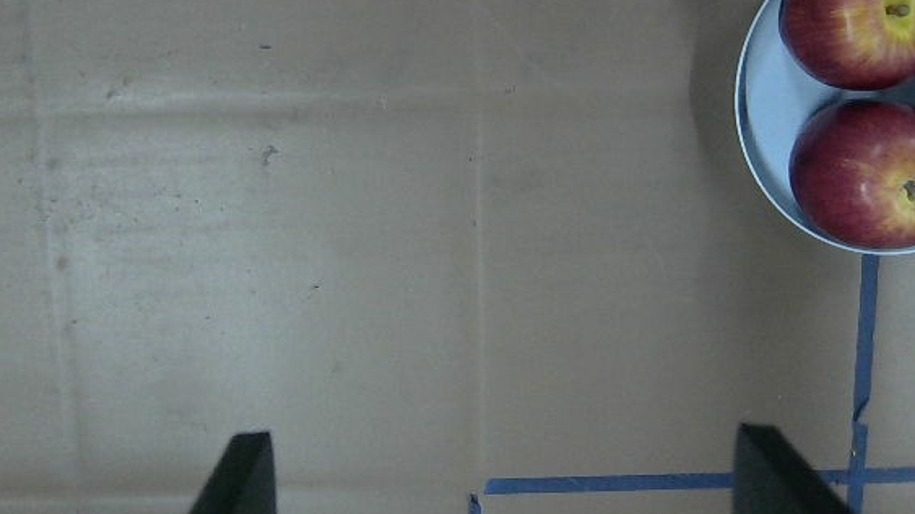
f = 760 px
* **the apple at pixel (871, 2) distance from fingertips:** 31.0 centimetres
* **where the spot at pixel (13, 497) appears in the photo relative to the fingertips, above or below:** below
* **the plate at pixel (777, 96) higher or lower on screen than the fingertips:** higher
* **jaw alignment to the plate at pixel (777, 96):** right 17.6 centimetres / up 7.1 centimetres
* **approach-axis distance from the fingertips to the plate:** 27.8 centimetres
